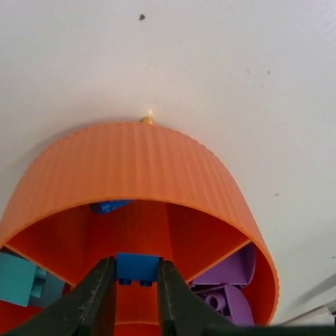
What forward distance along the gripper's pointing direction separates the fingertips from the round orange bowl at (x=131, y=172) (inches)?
About 1.2 in along the axis.

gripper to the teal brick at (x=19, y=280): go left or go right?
Easy: left.

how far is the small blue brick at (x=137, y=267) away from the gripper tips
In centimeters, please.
It's 0.5 cm.

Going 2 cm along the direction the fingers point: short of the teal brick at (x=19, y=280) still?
No

